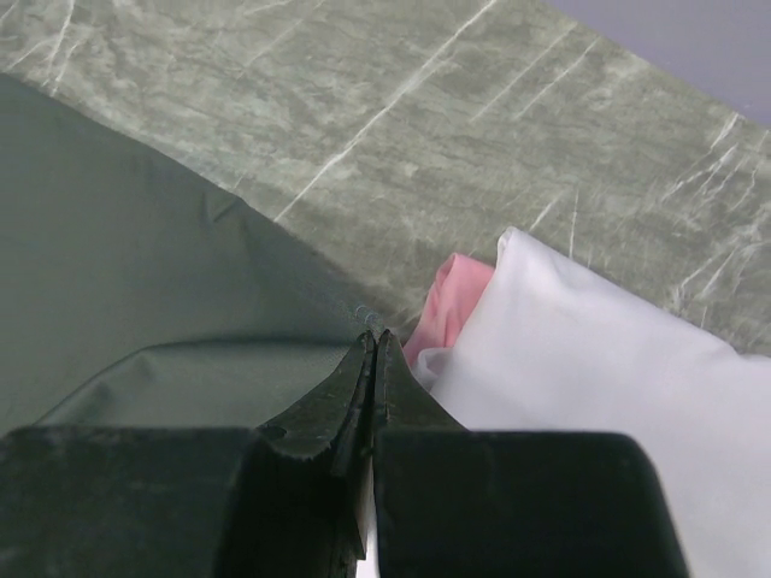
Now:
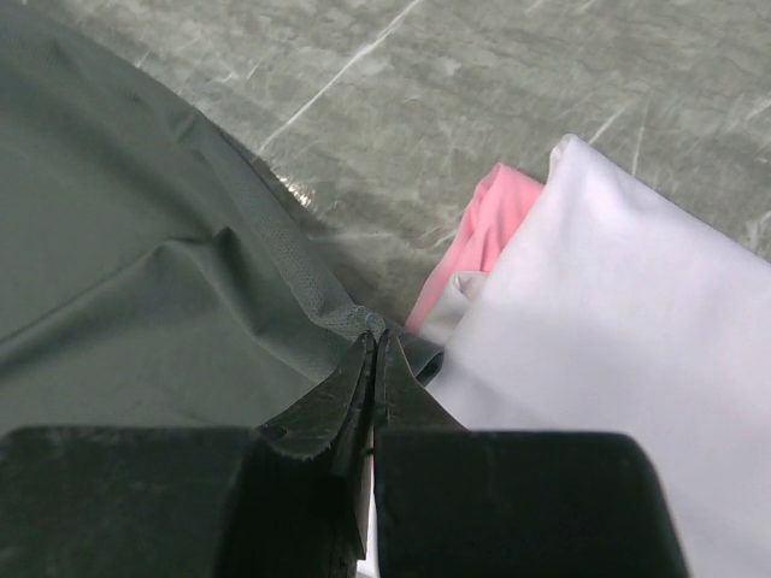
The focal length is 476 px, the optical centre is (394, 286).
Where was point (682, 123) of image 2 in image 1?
[608, 207]
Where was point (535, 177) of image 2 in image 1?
[487, 261]
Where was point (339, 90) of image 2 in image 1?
[314, 194]
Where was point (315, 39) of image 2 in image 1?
[291, 151]
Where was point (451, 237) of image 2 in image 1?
[418, 316]
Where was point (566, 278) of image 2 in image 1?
[516, 352]
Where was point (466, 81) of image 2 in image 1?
[423, 181]
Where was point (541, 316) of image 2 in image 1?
[496, 386]
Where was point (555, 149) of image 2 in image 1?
[502, 238]
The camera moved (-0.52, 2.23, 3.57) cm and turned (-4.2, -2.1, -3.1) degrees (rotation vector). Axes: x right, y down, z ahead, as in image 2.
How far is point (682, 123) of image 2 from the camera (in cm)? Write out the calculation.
Match in image 1: (608, 207)
Lens distortion: small
Without the rotation = (608, 207) rotated by (4.2, 2.1, 3.1) degrees = (638, 182)
Parallax in y = 182 - 123 = 59 px
Pixels from centre = 182 - 286 = -104 px
Depth = (focal length * move down - pixels from centre * move ahead) / parallax = (476 * 2.23 - (-104) * 3.57) / 59 = (1061.48 - (-371.28)) / 59 = 1432.76 / 59 = 24.3 cm
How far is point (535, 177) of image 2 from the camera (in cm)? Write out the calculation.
Match in image 1: (487, 261)
Lens distortion: small
Without the rotation = (487, 261) rotated by (4.2, 2.1, 3.1) degrees = (508, 231)
Parallax in y = 231 - 177 = 54 px
Pixels from centre = 231 - 286 = -55 px
Depth = (focal length * move down - pixels from centre * move ahead) / parallax = (476 * 2.23 - (-55) * 3.57) / 54 = (1061.48 - (-196.35)) / 54 = 1257.83 / 54 = 23.3 cm
